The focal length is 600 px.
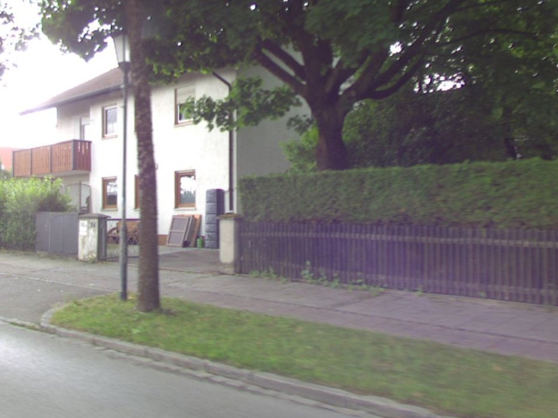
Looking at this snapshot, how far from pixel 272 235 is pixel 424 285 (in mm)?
3137

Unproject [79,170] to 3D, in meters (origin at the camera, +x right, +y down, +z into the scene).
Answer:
(-7.93, -1.48, 23.05)

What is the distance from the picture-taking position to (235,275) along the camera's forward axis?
12180 millimetres

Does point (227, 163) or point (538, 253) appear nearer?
point (538, 253)

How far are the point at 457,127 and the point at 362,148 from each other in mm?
2321

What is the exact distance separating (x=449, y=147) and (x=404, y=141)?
3.18 ft

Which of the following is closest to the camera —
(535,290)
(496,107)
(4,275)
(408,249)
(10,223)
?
(535,290)

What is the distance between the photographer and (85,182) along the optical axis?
2489 cm

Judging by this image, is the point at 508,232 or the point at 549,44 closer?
the point at 508,232

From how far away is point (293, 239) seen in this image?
1141 centimetres

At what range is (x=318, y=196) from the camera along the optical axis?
10.9 m

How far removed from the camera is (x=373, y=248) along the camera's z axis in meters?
10.3

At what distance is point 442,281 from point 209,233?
32.7ft

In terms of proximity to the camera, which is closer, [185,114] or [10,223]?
[185,114]

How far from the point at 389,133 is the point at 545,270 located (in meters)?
5.94

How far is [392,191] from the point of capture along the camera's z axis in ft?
33.0

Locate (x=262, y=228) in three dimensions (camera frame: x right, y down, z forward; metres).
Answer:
(-0.35, 0.37, 11.92)

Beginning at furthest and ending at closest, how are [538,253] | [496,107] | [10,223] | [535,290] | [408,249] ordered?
[10,223] → [496,107] → [408,249] → [538,253] → [535,290]

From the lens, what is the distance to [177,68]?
413 inches

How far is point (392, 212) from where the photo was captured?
10.1 meters

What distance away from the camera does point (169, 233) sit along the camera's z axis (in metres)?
20.3

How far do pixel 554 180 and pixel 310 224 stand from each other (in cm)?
411

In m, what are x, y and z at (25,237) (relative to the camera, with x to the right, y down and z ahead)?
(-7.82, 0.88, 17.71)
